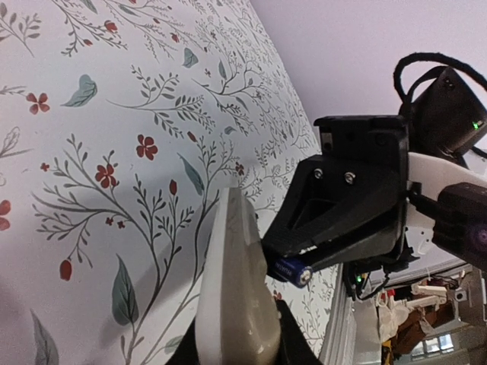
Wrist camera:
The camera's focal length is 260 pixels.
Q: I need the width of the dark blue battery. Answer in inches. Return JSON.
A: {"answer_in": 0.4}
